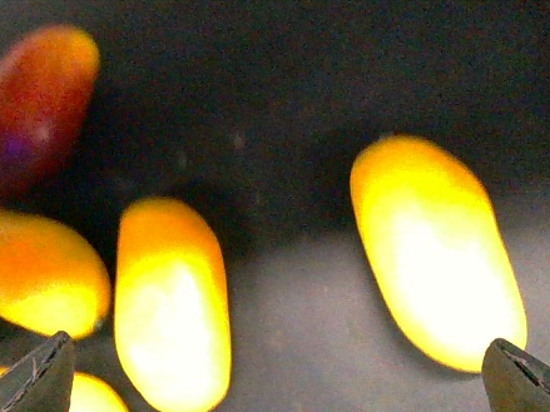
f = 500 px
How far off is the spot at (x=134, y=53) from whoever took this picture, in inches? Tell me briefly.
Measured from the camera, the spot at (x=134, y=53) is 13.1 in away.
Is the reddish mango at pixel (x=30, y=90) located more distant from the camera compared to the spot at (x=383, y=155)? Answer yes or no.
Yes.
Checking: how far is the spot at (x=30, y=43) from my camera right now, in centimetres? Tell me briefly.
The depth of the spot at (x=30, y=43) is 30.7 cm.
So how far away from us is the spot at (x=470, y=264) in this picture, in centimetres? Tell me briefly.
From the lens, the spot at (x=470, y=264) is about 21.8 cm away.
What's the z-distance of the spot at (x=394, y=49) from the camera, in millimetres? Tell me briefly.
From where the picture was taken, the spot at (x=394, y=49) is about 308 mm away.
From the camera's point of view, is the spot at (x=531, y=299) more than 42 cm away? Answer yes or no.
No.
